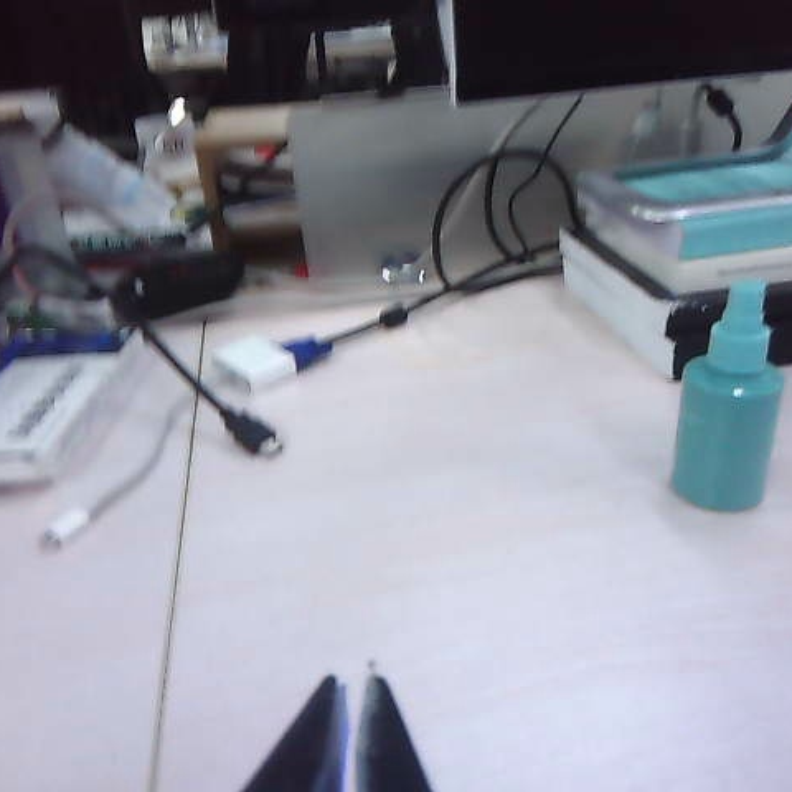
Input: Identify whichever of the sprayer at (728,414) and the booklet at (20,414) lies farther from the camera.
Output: The booklet.
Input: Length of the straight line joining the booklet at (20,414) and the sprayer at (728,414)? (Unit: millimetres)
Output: 416 mm.
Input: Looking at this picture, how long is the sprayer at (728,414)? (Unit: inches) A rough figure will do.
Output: 5 in.
